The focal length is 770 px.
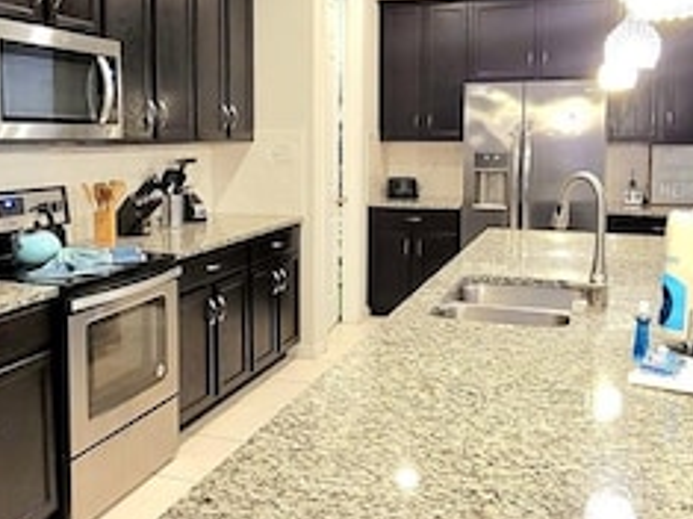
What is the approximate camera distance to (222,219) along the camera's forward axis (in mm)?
4656

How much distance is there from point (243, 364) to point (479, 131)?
8.85 ft

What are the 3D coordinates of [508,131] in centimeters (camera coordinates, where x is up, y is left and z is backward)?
(95, -116, -568)

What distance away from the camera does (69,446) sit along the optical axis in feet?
8.68

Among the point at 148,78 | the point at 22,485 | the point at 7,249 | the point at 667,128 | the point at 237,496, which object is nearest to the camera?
the point at 237,496

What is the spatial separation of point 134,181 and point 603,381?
3.01 m

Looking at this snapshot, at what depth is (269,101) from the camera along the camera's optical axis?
480 cm

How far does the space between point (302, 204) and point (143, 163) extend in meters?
1.10

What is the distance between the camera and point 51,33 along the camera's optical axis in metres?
2.81

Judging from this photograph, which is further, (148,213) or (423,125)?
(423,125)

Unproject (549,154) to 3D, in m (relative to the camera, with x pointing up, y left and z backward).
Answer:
(0.76, -1.43, -5.57)

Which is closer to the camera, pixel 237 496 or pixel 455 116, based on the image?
pixel 237 496

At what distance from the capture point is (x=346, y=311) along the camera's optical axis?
19.1ft

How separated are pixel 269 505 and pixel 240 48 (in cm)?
386

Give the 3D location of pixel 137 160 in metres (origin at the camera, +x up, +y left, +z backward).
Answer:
(0.54, 1.13, -4.06)

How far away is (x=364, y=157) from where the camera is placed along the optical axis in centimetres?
596

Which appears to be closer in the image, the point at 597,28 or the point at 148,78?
the point at 148,78

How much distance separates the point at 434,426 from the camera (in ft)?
4.52

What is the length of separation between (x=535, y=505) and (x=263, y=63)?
4095 mm

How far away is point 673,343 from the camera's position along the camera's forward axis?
1912 millimetres

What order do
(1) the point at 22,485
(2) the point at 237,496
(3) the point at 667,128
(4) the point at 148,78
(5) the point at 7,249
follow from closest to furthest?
(2) the point at 237,496 → (1) the point at 22,485 → (5) the point at 7,249 → (4) the point at 148,78 → (3) the point at 667,128

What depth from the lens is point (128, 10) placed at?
3431 mm

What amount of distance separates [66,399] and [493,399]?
1.66m
